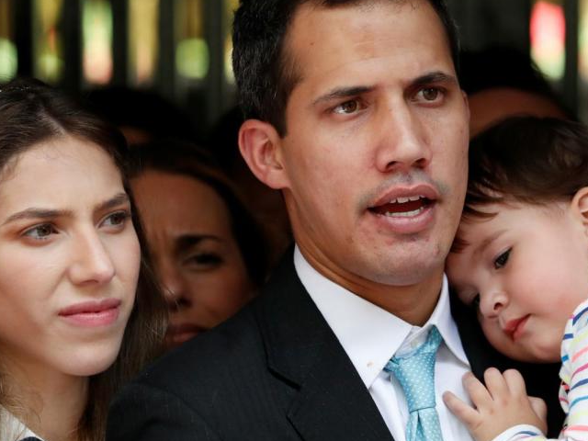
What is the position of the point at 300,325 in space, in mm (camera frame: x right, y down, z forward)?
(13, 201, 2591)

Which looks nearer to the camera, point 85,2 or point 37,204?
point 37,204

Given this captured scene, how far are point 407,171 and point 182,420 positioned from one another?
619 mm

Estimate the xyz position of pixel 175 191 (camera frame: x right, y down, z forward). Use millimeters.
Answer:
(-328, -80, 3763)

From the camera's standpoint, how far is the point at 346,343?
2603 mm

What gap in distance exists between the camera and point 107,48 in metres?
5.11

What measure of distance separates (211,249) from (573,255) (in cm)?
130

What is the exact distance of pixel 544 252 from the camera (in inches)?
105

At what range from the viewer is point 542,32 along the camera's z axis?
4964 millimetres

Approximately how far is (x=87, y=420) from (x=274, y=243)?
1.22 m

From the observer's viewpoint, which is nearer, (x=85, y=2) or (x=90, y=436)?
(x=90, y=436)

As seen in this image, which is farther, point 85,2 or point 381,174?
point 85,2

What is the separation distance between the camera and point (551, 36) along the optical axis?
4.98m

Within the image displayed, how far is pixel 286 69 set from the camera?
2.63 metres

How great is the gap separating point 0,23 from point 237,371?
2896 mm

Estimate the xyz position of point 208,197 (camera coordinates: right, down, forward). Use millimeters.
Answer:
(-240, -66, 3811)

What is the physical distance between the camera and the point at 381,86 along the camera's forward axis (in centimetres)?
255

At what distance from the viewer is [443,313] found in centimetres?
273

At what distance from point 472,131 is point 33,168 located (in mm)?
1459

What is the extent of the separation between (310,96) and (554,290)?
2.01 feet

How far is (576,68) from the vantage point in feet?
16.2
